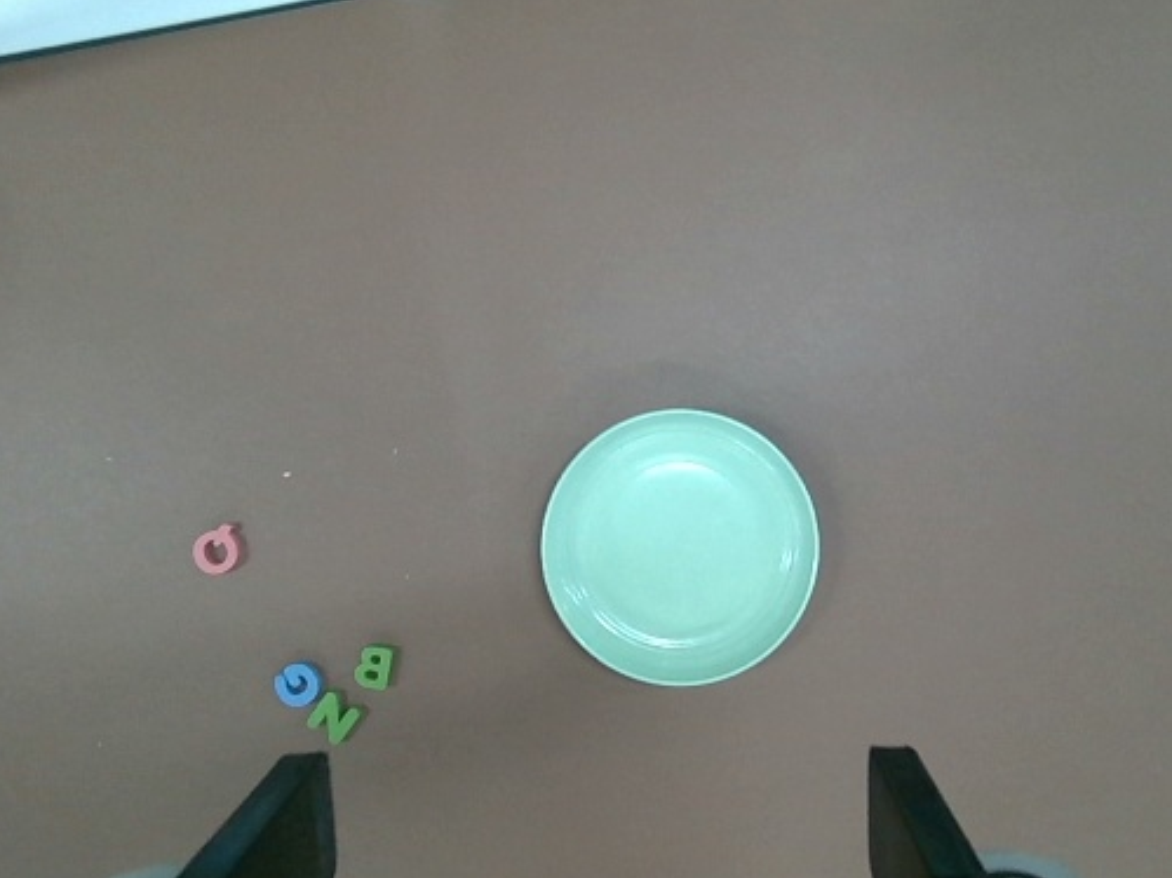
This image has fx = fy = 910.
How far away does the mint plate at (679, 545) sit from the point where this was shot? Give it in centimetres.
Approximately 67.0 cm
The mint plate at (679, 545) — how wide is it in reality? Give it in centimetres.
Approximately 19.9 cm
